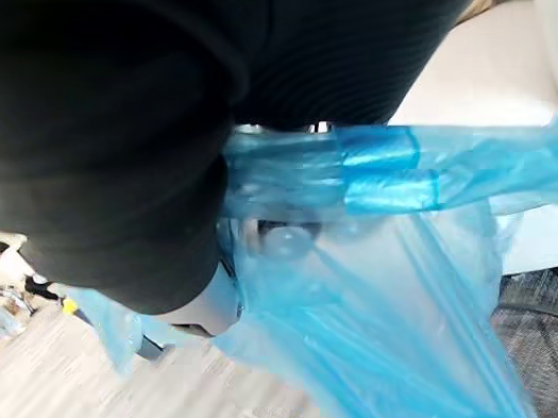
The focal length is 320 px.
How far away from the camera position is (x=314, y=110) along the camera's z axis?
8.2 cm

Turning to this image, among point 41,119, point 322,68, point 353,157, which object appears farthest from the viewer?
point 353,157

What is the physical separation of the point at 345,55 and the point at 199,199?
4.1cm

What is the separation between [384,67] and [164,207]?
54 millimetres

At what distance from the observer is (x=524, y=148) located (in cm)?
10.4

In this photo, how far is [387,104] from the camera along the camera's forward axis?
0.277 ft

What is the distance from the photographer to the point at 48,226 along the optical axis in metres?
0.06

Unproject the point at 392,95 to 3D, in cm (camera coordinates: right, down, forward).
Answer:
(2.7, -2.7, 8.1)

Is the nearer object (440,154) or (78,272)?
(78,272)

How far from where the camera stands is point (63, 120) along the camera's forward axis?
0.04 meters

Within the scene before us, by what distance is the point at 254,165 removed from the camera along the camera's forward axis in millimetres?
93

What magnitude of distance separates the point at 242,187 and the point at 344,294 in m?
0.07

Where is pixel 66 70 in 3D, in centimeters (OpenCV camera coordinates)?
(-2.7, -1.8, 4.1)

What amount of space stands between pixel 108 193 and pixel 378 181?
72 mm

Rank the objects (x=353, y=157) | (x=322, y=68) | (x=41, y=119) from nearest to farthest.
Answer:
(x=41, y=119), (x=322, y=68), (x=353, y=157)

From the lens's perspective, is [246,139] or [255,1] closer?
[255,1]

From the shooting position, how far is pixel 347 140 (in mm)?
91

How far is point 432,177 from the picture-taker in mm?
99

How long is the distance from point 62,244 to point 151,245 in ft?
0.06

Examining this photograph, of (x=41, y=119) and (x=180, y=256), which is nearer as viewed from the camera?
(x=41, y=119)

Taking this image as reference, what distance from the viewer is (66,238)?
0.202 feet

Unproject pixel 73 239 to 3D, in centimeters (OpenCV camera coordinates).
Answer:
(-4.1, 0.6, 6.2)

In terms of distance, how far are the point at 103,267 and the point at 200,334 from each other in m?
0.06
